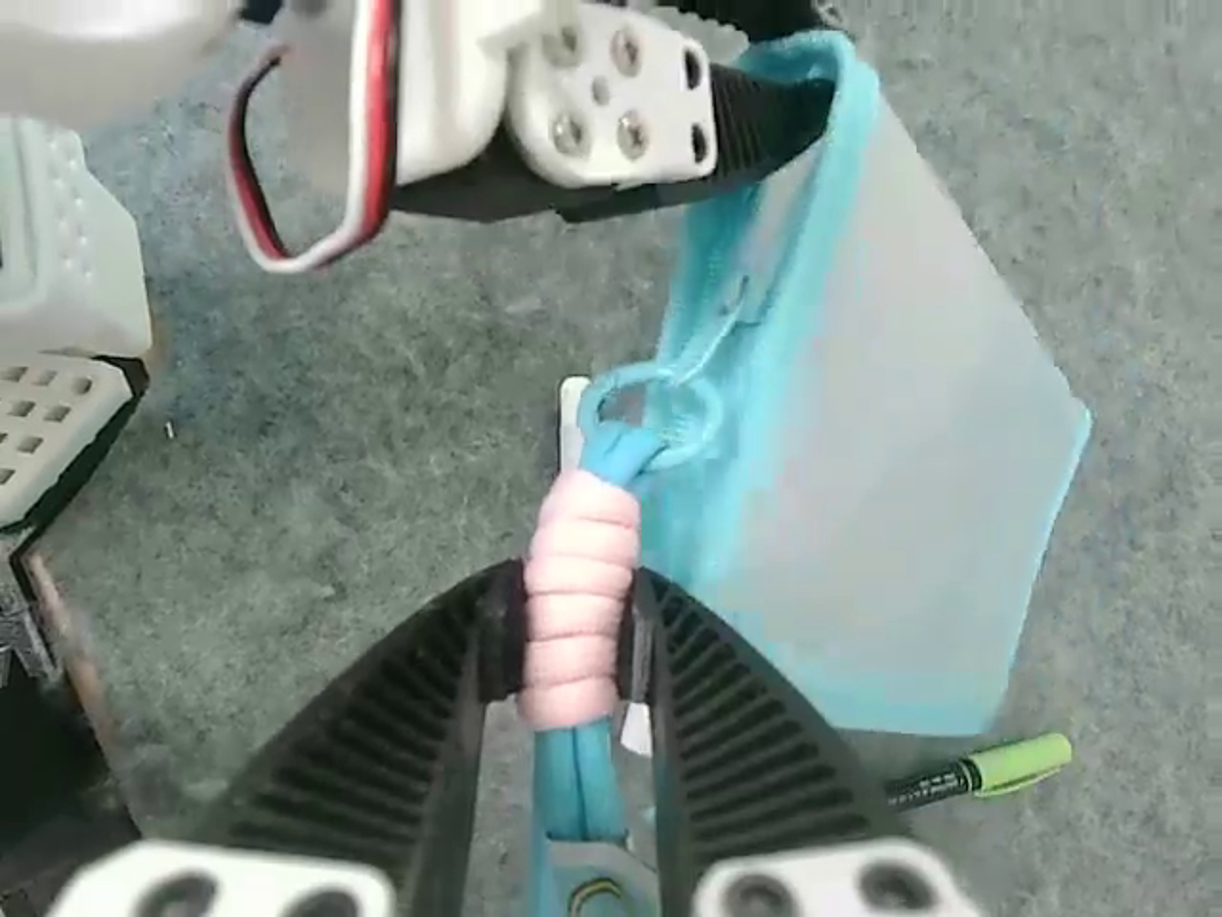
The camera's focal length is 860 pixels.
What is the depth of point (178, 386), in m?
0.27
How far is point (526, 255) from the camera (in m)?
0.29
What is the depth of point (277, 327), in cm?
27.3
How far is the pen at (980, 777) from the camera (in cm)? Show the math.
True size: about 1.6 cm
Opposite edges: (974, 751), (986, 796)
Size in pixels = sqrt((986 - 974)^2 + (796 - 751)^2) = 47 px
Distance = focal length * true size / size in pixels = 860 * 1.6 / 47 = 29.3 cm
